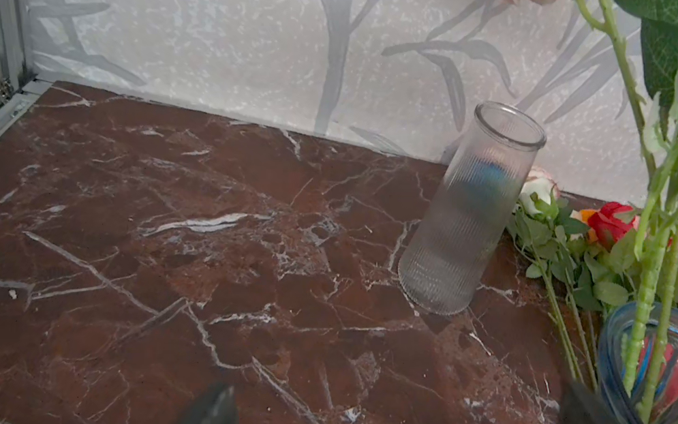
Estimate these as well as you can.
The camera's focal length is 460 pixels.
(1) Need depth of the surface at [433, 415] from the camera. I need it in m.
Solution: I'd say 0.412m.
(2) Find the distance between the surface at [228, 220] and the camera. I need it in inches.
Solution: Estimated at 20.1in.
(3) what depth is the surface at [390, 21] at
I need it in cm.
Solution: Maybe 58.6cm.
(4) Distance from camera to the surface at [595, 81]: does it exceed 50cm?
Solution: Yes
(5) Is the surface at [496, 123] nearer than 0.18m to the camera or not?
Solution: No
